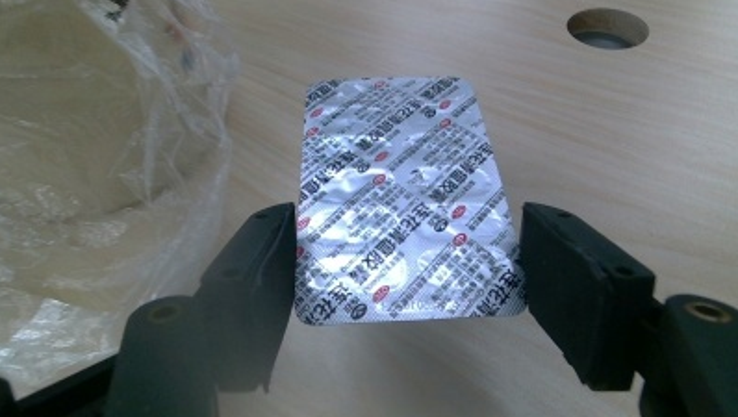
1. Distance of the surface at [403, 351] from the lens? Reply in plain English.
The camera is 6.2 inches from the surface at [403, 351].
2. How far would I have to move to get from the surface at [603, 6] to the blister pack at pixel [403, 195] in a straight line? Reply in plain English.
Roughly 11.2 inches.
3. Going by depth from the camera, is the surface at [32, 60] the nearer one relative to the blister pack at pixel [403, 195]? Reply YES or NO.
NO
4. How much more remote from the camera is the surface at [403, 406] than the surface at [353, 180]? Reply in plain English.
I'd say 1.8 inches.
